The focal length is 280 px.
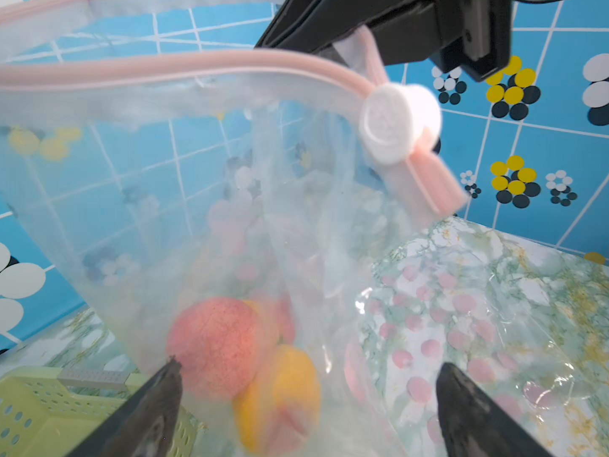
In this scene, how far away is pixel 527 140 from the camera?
0.52 metres

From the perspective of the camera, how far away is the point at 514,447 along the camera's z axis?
0.07 metres

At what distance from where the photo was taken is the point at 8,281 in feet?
1.43

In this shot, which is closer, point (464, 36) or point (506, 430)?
point (506, 430)

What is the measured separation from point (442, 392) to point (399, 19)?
12.0cm

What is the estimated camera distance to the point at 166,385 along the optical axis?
0.09 metres

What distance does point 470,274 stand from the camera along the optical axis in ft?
1.56

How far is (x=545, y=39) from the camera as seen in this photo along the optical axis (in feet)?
1.43

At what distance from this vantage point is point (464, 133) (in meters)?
0.58

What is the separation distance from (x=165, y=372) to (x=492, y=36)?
0.16 m

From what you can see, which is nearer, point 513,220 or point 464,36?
point 464,36

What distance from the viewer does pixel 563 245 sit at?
21.87 inches

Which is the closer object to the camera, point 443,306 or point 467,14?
point 467,14

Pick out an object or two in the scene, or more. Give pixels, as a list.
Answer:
- zipper strip (148, 73)
- white slider (394, 118)
- peach (215, 345)

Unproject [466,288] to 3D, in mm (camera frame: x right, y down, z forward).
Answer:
(257, 88, 456)

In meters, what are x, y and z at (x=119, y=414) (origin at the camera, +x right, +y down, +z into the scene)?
(-0.046, 0.043, 0.071)

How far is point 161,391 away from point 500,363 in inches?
16.38

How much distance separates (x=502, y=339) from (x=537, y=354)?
0.04 meters
